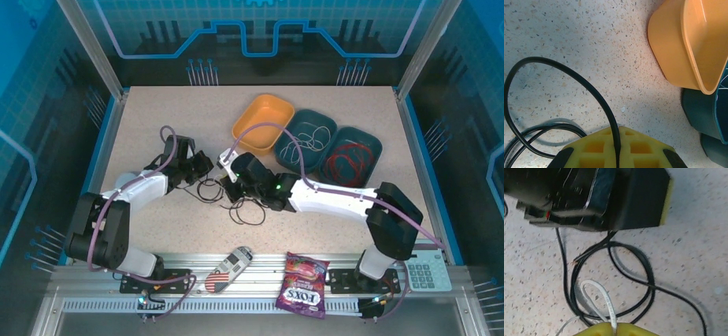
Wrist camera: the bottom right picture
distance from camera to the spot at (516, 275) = 27.3 centimeters
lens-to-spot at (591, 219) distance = 14.3 centimeters
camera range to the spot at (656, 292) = 25.5 centimeters
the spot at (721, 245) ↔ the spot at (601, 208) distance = 19.7 centimeters
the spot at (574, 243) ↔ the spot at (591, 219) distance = 14.5 centimeters
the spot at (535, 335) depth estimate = 24.6 centimeters
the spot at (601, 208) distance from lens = 11.0 centimeters
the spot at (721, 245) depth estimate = 26.9 centimeters
